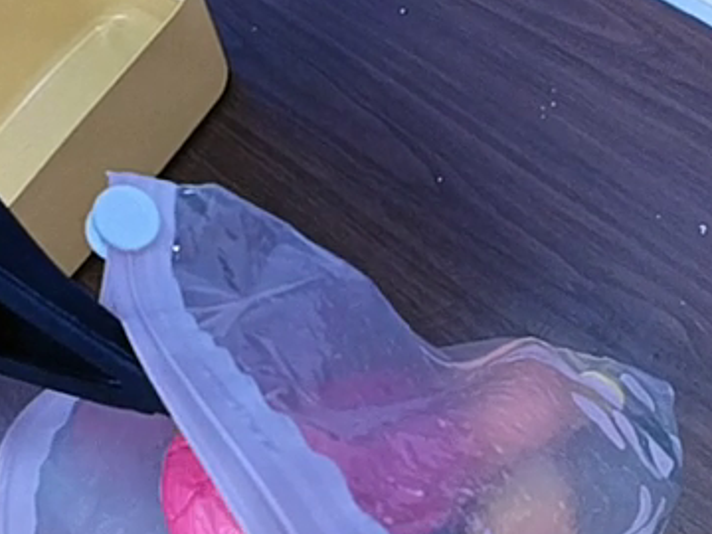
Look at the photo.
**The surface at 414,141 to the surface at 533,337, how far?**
Roughly 15.9 cm.

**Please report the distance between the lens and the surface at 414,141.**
Roughly 46.2 cm.

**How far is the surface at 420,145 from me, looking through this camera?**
Roughly 46.1 cm.

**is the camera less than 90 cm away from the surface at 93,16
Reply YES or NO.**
YES.

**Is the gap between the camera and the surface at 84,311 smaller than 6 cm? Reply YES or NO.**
NO.

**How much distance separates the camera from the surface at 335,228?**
Roughly 44.9 cm.

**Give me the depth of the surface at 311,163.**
Roughly 47.0 cm.

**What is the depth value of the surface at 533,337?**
Roughly 40.2 cm.

